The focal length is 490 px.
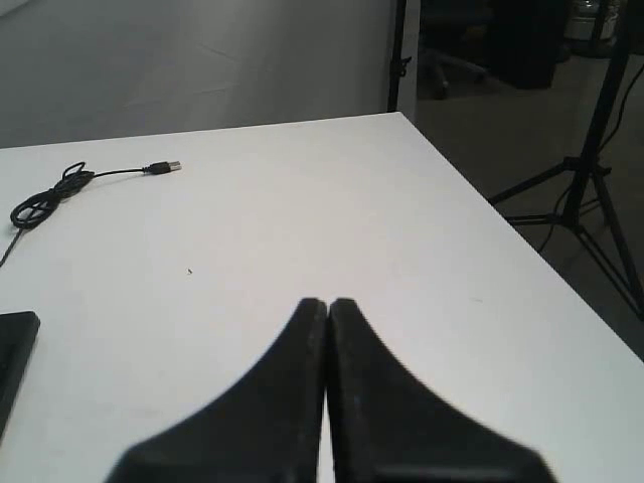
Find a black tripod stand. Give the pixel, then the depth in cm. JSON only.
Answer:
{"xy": [594, 171], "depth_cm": 119.7}

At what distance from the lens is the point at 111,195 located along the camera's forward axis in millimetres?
507

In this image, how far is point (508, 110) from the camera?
274.1 centimetres

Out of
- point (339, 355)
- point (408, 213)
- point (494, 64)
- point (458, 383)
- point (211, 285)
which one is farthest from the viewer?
point (494, 64)

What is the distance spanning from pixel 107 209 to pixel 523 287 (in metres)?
0.38

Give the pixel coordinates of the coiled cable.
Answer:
[45,201]

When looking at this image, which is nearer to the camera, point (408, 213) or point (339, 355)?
point (339, 355)

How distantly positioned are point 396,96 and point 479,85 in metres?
2.23

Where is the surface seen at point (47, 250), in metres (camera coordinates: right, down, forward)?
(-0.233, 0.025, 0.426)

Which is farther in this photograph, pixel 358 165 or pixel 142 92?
pixel 142 92

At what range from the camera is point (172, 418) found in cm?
28.6

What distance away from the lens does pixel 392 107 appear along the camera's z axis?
1.15 m

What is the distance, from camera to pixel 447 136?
2.45m

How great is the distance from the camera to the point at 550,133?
8.089 feet

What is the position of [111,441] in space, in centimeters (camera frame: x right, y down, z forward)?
(-11.5, 12.1, 27.4)

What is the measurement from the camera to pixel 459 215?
1.511 feet

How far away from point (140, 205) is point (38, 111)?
63.6 centimetres

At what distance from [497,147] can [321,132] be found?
1894 mm

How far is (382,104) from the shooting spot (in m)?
1.16
